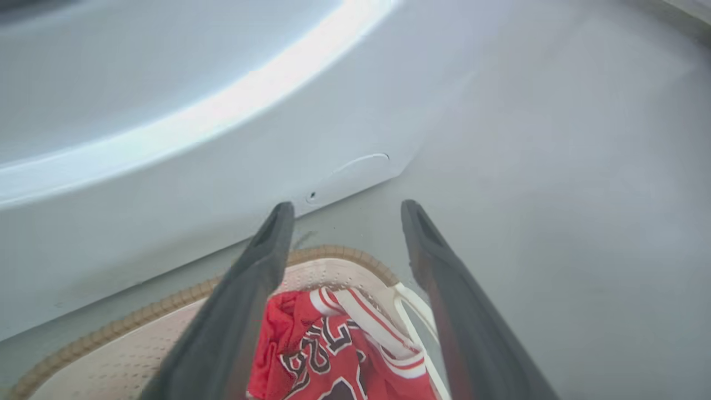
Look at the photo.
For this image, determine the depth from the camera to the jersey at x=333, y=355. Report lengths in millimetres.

260 millimetres

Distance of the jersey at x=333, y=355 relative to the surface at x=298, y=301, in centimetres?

6.3 centimetres

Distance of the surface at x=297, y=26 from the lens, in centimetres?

16.1 centimetres

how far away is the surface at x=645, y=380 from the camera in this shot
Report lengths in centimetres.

38.6 centimetres

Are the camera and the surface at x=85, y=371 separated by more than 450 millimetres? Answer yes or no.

No

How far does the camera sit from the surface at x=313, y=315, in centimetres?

28.2 centimetres

